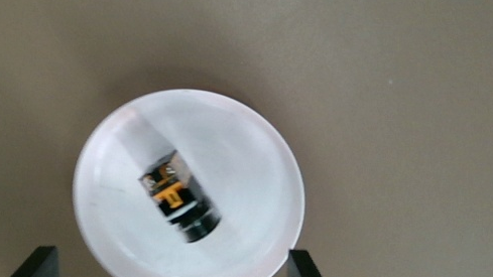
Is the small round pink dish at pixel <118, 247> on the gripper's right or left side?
Left.

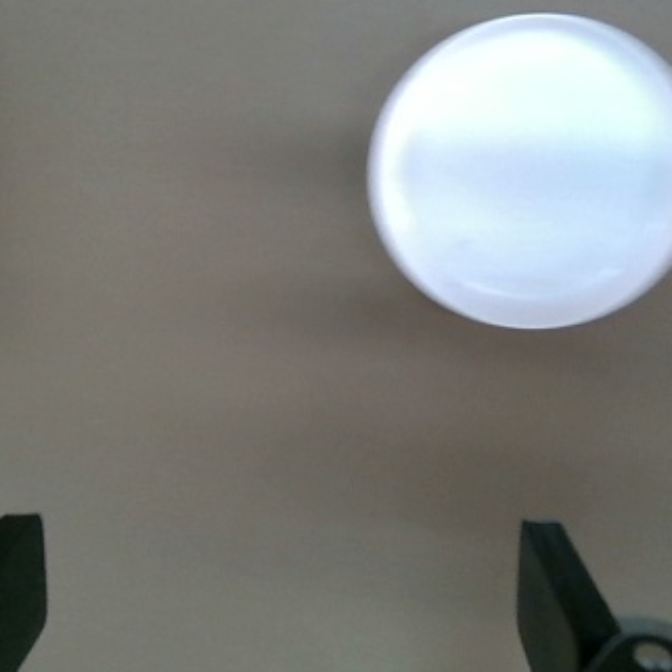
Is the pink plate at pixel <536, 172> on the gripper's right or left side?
Right.

